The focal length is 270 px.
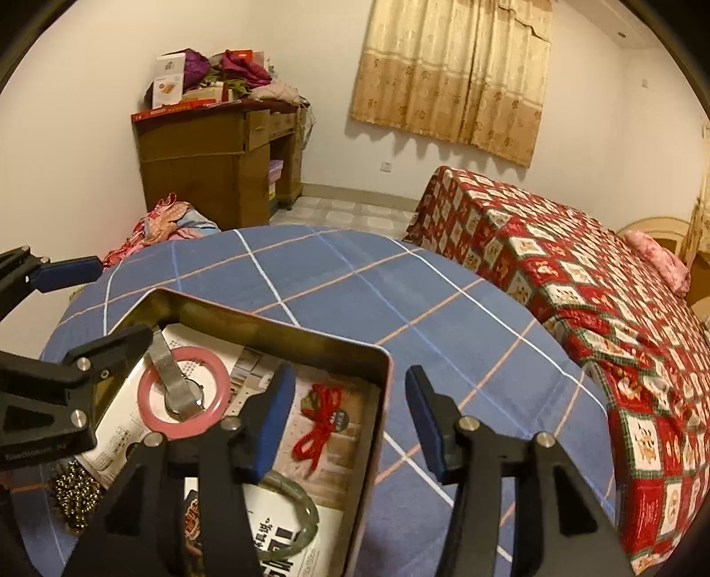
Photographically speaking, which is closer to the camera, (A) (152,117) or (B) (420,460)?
(B) (420,460)

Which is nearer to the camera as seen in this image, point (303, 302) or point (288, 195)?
point (303, 302)

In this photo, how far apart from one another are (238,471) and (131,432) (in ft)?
0.502

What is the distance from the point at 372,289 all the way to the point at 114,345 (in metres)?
0.243

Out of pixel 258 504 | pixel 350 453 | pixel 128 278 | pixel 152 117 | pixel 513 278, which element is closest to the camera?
pixel 258 504

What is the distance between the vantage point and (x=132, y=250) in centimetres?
82.1

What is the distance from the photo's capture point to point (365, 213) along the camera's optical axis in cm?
203.6

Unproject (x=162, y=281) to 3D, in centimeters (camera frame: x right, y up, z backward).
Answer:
(-20.4, 2.3, -25.2)

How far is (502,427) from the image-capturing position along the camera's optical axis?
17.7 cm

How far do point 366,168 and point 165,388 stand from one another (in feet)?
7.199

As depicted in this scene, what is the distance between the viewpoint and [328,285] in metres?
0.286

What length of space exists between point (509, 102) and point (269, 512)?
8.021 ft

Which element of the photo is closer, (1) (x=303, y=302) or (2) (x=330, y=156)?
(1) (x=303, y=302)

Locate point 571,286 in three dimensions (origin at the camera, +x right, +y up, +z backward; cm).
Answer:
(42.4, 3.1, -38.4)

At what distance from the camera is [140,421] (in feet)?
0.468

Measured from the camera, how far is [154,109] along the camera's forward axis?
715 mm

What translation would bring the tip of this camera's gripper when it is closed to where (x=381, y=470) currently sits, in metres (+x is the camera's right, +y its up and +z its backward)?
(0.022, -0.073, -0.023)

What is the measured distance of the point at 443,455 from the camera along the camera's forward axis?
2.63 inches

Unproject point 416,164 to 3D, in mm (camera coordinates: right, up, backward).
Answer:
(564, 1106, -1938)

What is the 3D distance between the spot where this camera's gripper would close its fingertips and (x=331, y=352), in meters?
0.058

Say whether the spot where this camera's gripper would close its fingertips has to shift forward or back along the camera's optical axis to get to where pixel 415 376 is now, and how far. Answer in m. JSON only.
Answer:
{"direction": "back", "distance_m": 0.026}

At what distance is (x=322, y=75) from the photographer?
1.496 metres

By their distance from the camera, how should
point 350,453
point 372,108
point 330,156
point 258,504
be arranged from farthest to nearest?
1. point 330,156
2. point 372,108
3. point 350,453
4. point 258,504

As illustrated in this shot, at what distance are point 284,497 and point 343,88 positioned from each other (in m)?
2.236

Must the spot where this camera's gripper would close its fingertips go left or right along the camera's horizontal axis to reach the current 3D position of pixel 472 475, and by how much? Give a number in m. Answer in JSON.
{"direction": "right", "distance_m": 0.030}

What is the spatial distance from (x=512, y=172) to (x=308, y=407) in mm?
2488

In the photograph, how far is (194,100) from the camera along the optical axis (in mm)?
740
